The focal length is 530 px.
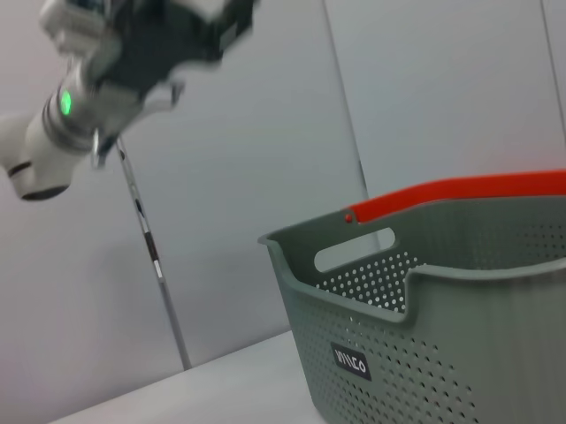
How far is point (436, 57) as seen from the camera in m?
0.664

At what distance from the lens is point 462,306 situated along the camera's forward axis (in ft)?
0.956

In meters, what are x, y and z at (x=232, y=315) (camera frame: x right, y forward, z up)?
(-0.086, 0.818, -0.156)

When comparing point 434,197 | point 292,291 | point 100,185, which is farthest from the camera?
point 100,185

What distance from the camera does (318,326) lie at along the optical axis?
0.471 meters

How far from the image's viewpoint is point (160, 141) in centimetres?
76.9

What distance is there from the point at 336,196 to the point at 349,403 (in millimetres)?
449

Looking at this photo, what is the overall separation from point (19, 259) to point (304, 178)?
0.420 meters

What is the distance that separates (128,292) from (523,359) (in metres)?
0.604

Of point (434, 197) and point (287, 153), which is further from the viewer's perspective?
point (287, 153)

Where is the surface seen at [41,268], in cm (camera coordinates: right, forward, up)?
(-33.5, 73.2, -7.5)

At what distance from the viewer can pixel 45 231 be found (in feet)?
2.399

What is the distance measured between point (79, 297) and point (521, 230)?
1.881 ft

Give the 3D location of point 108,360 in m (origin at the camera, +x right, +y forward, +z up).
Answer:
(-0.256, 0.766, -0.209)

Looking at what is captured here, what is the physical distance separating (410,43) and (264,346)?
1.545 feet

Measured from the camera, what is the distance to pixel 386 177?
82.1cm

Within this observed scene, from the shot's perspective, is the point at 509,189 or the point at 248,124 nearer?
the point at 509,189

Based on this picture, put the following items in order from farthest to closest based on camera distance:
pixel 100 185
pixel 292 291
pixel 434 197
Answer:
pixel 100 185 → pixel 434 197 → pixel 292 291

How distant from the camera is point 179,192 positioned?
0.782 metres

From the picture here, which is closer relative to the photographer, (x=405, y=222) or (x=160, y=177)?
(x=405, y=222)

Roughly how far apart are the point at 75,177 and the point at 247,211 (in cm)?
24.5

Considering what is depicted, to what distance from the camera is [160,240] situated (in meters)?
0.779

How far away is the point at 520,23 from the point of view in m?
0.550
